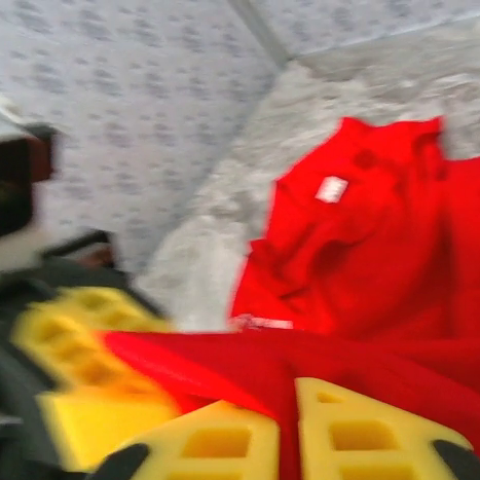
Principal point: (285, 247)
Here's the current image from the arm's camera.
Starting at the gripper's fingertips, how far do you go along each camera axis (x forward, y left, z up) to get to the small white label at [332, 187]? Answer in centimeters as x, y, z.
=> (41.2, -5.9, 11.0)
